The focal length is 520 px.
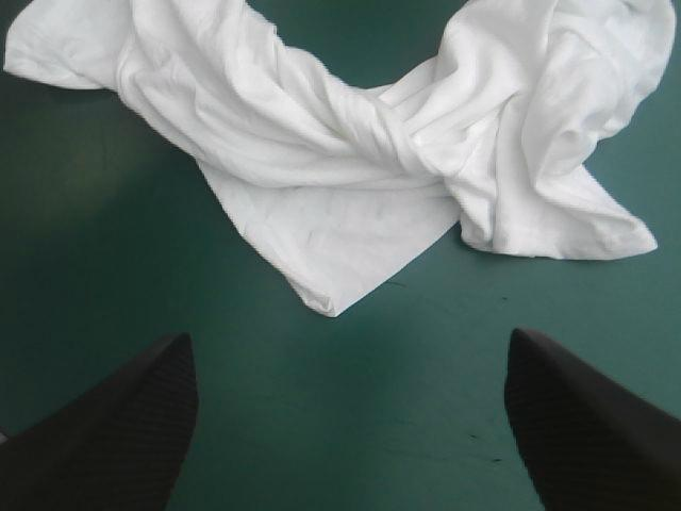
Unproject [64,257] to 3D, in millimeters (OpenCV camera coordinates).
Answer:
(-187, 18, 360)

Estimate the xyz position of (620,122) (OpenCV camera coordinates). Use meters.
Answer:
(0.189, -0.073, 0.357)

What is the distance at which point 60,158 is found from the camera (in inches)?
14.58

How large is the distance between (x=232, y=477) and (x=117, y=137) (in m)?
0.242

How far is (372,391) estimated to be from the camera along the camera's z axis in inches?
13.50

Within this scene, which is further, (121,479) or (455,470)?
(455,470)

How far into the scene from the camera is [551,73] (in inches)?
13.18

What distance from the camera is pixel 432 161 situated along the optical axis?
0.310 meters

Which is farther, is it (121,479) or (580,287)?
(580,287)

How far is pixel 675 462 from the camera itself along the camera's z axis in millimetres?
69

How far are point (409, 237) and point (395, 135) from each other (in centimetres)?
8.0

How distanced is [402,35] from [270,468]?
309 mm

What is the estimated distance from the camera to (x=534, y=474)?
10.8 cm

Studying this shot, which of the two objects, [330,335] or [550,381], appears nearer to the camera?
[550,381]

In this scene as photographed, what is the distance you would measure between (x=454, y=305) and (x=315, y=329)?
0.094 meters

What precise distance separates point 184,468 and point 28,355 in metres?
0.128

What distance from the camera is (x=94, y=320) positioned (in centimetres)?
35.3

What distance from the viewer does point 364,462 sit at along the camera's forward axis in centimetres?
33.7

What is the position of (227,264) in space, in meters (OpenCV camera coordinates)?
(-0.076, 0.023, 0.357)

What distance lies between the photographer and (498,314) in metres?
0.348

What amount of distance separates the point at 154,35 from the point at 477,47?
0.222 metres
